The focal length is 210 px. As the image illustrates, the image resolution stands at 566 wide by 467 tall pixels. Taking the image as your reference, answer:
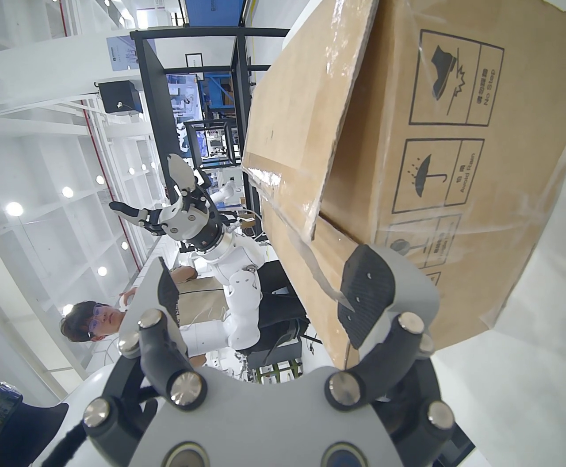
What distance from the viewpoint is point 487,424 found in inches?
8.03

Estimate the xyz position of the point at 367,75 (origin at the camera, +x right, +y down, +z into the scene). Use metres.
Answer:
(0.038, -0.067, 0.085)

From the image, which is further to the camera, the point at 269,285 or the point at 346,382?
the point at 269,285

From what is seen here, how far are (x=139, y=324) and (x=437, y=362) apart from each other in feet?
1.152

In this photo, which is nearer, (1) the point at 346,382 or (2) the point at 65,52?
(1) the point at 346,382

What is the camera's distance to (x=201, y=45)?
3.061m

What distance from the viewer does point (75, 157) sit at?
3.872 m

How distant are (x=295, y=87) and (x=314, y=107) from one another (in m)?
0.045

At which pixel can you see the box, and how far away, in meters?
(419, 177), 0.097 meters

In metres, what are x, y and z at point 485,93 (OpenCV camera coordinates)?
(0.094, -0.064, 0.086)

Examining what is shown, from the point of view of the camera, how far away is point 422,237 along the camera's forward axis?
11.5 centimetres

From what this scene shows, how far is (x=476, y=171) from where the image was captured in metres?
0.104

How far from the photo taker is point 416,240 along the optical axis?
11.5 cm

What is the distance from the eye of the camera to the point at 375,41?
77mm

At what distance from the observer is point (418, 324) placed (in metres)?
0.071

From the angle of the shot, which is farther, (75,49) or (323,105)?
(75,49)

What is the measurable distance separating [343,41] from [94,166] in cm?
578.8

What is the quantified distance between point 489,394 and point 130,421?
12.70 inches
